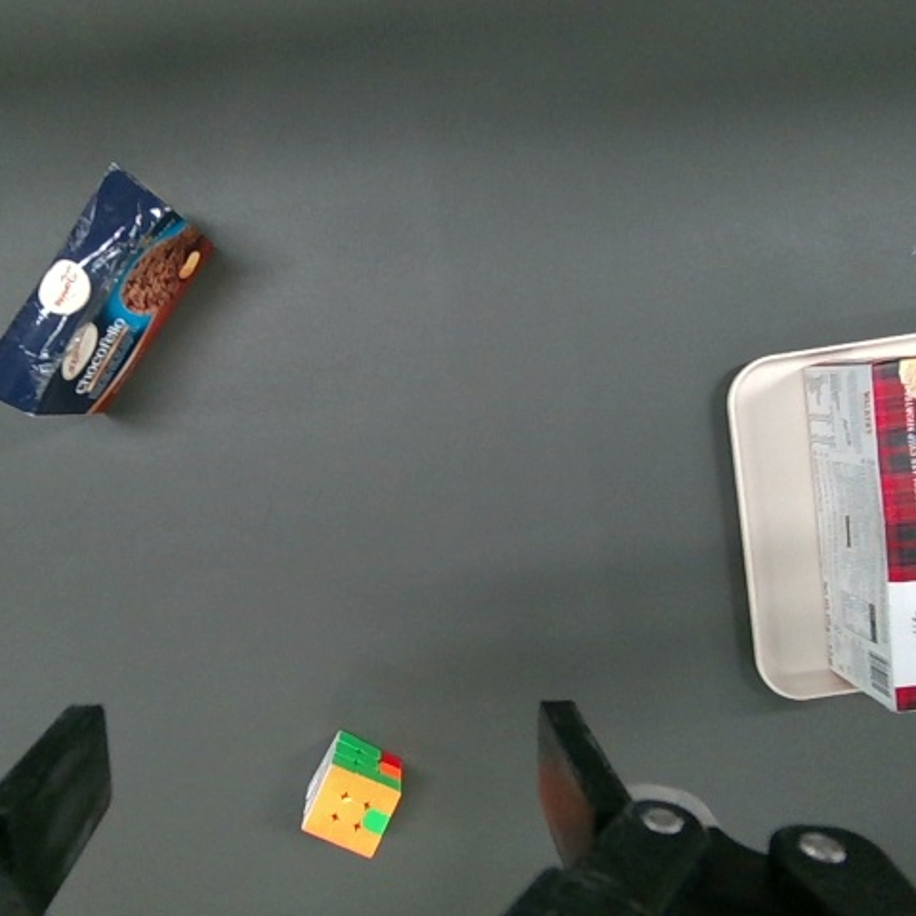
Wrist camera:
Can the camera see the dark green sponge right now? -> no
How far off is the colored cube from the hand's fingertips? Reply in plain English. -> My estimate: 40.2cm.
